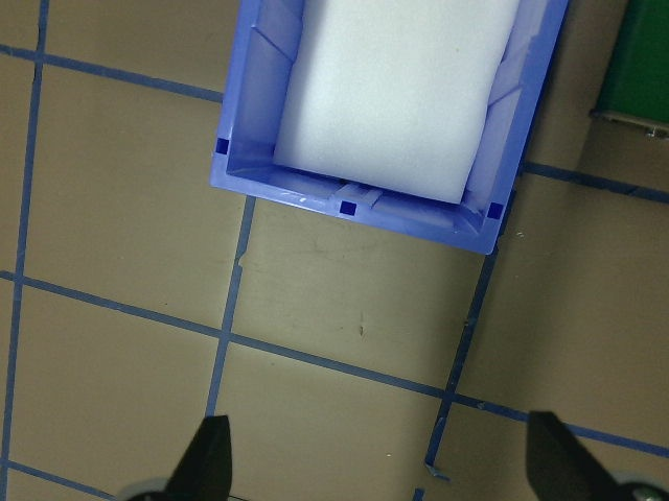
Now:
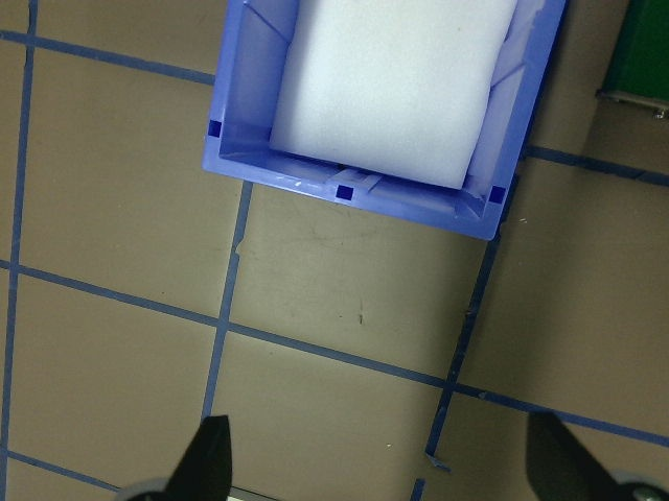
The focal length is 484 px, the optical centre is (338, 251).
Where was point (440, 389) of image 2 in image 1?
[439, 400]
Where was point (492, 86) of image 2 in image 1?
[490, 105]
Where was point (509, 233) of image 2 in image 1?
[506, 246]
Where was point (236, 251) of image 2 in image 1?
[239, 263]
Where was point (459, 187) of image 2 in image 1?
[458, 202]
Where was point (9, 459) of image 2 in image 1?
[10, 470]
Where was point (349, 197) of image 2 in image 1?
[352, 213]
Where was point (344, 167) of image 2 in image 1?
[345, 182]
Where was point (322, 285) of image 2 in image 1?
[323, 297]
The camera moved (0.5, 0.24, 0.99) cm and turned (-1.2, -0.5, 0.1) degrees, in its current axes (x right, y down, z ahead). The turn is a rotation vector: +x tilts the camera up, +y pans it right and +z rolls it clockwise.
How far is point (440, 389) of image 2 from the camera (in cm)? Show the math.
Match in image 1: (439, 400)
Lens distortion: small
Corrected for the turn = (439, 400) rotated by (1.2, 0.5, -0.1) degrees = (443, 389)
Parallax in x = 443 - 440 = 3 px, too small to triangulate
Depth ≈ 47.8 cm
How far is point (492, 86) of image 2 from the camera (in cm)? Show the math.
Match in image 1: (490, 105)
Lens distortion: small
Corrected for the turn = (490, 105) rotated by (1.2, 0.5, -0.1) degrees = (495, 93)
Parallax in y = 93 - 86 = 7 px, too small to triangulate
Depth ≈ 38.0 cm
